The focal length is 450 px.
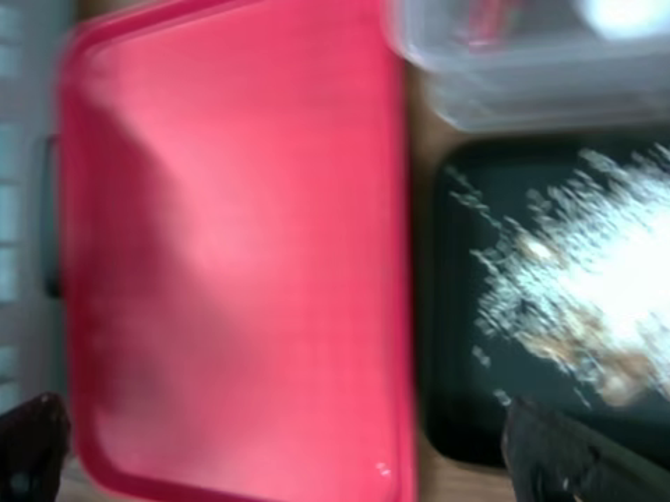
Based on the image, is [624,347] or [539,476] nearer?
[539,476]

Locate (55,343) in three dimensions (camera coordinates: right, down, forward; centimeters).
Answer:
(-25.4, 8.4, 38.4)

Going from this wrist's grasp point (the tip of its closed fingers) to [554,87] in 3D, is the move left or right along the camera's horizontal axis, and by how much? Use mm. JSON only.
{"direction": "right", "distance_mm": 118}

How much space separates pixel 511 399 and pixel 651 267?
0.11 metres

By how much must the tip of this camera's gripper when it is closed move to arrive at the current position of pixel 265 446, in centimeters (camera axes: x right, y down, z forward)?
(-4.3, 11.6, 24.9)

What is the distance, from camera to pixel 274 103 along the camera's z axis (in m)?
0.34

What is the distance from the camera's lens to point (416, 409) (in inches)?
11.93

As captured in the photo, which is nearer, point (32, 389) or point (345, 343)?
point (345, 343)

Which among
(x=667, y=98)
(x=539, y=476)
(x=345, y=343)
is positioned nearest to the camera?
(x=539, y=476)

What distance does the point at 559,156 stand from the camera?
0.28 m

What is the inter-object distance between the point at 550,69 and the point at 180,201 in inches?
10.69

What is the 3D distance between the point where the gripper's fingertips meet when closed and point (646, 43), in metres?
0.19

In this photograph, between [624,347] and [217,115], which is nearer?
[624,347]

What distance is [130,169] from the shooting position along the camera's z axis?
0.37 m

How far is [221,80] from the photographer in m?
0.35

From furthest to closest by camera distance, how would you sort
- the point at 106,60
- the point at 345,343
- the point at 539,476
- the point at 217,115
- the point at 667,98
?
the point at 106,60 → the point at 217,115 → the point at 345,343 → the point at 667,98 → the point at 539,476

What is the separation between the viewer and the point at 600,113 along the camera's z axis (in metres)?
0.27

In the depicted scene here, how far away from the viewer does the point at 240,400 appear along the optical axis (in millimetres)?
348

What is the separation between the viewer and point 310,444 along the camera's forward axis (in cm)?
33.2

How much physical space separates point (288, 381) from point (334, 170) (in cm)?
15.8

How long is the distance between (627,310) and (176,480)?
1.149 ft

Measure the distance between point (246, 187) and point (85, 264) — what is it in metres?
0.17

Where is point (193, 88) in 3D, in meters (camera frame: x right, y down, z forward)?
(-0.115, -0.131, 0.354)

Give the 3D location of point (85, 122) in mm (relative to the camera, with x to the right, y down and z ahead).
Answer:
(-225, -117, 386)

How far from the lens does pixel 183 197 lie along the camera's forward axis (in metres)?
0.36

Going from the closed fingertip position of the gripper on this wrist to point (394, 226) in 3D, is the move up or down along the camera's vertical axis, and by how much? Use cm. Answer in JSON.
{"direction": "up", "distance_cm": 5.1}

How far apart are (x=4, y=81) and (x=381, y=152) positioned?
0.30 metres
